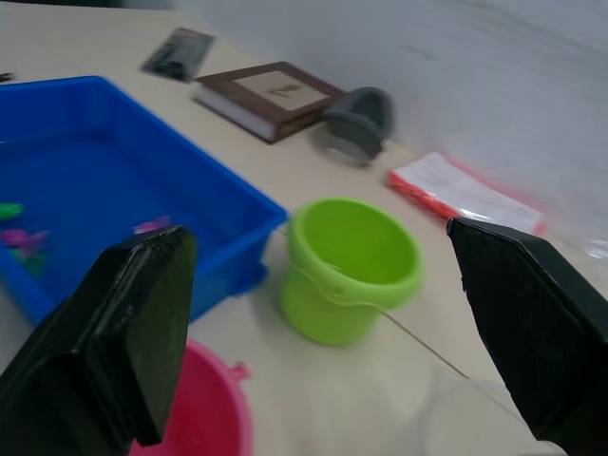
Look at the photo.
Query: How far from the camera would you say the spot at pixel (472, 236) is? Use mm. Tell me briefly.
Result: The range from the camera to the spot at pixel (472, 236) is 87 millimeters.
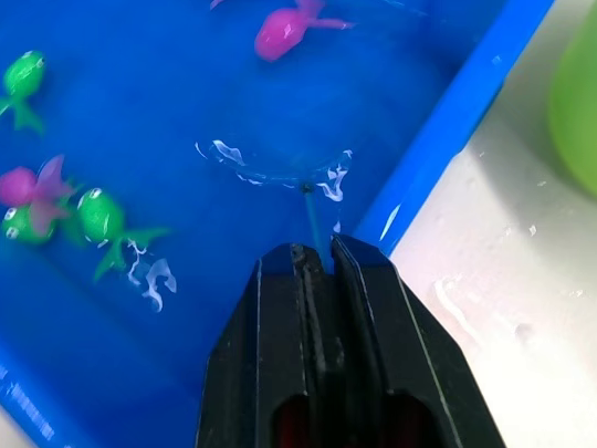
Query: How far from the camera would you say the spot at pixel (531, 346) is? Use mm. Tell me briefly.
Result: The range from the camera to the spot at pixel (531, 346) is 165 millimeters.
